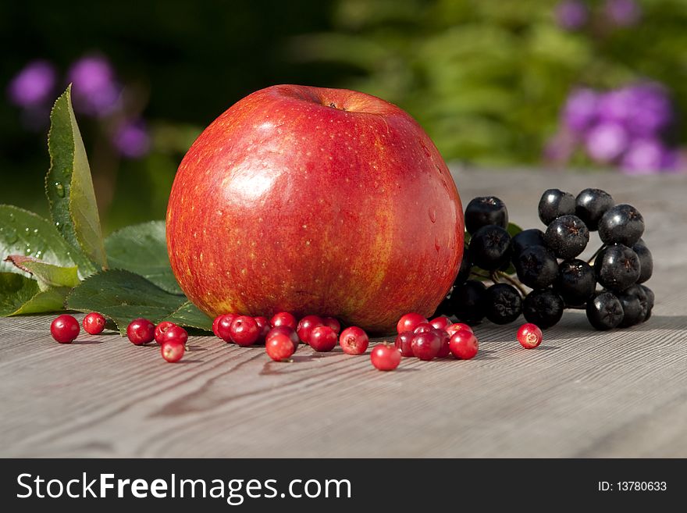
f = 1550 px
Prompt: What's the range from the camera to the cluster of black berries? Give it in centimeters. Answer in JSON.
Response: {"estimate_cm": 44.4}

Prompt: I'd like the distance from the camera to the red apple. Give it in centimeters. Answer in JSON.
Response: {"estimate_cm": 40.9}

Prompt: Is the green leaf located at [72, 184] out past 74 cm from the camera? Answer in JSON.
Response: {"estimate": false}

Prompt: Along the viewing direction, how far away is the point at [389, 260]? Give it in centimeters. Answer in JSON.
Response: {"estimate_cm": 41.5}

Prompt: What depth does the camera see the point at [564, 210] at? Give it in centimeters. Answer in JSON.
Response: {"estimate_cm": 45.0}

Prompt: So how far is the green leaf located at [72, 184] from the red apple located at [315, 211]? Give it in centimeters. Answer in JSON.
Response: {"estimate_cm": 7.1}

